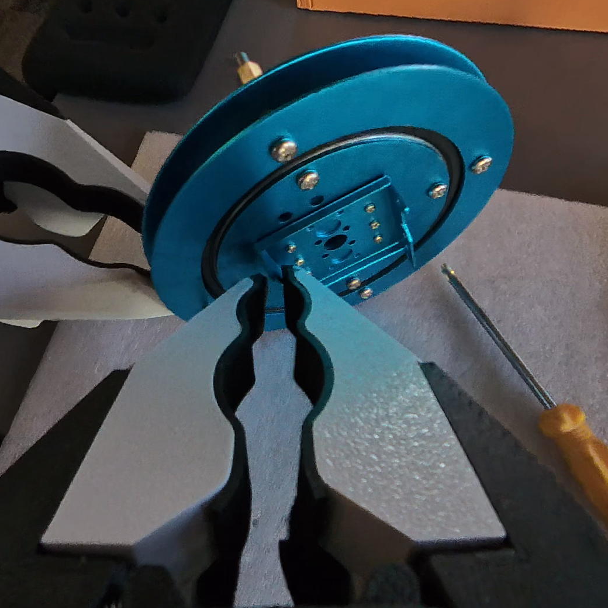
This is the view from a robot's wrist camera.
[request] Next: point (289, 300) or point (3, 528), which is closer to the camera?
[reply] point (3, 528)
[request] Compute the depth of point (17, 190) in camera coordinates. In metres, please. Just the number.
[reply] 0.170
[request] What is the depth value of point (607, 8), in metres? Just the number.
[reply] 0.285
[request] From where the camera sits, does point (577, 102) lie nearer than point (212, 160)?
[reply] No
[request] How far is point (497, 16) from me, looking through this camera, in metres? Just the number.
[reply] 0.295
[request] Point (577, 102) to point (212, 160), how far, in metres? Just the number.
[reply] 0.250
